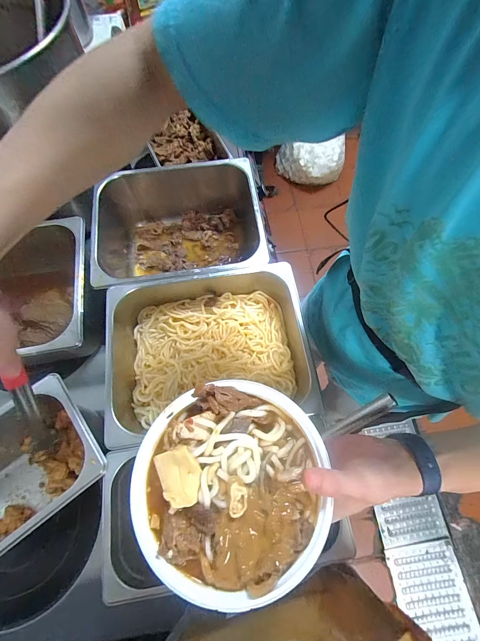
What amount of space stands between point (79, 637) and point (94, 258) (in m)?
0.601

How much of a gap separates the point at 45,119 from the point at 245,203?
0.511 metres

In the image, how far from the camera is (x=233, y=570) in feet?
0.750

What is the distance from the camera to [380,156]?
10.42 inches

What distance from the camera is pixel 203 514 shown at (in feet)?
0.790

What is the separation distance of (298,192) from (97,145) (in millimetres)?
1729

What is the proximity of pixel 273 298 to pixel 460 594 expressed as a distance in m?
1.569

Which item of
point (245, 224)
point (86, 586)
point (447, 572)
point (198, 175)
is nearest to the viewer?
point (86, 586)

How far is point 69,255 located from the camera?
666 millimetres

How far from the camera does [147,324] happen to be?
0.550 metres

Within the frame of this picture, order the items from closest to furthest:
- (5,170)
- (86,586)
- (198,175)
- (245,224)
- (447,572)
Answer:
1. (5,170)
2. (86,586)
3. (198,175)
4. (245,224)
5. (447,572)

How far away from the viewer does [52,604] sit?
0.471 meters

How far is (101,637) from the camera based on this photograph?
443mm

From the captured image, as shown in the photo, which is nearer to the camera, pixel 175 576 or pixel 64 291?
pixel 175 576

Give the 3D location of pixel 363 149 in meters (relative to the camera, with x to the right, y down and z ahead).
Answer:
(0.122, -0.169, 0.288)

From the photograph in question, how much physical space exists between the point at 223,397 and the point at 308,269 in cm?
155.0

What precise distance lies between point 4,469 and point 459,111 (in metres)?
0.782

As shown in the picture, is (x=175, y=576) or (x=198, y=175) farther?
(x=198, y=175)

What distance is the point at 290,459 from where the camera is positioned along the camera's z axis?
264mm

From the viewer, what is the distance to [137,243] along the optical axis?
0.693 metres

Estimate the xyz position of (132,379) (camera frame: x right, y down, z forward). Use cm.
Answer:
(-19.3, 10.6, 52.4)

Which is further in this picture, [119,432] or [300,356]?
[300,356]

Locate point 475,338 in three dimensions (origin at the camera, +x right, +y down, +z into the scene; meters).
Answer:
(0.202, 0.016, 0.249)
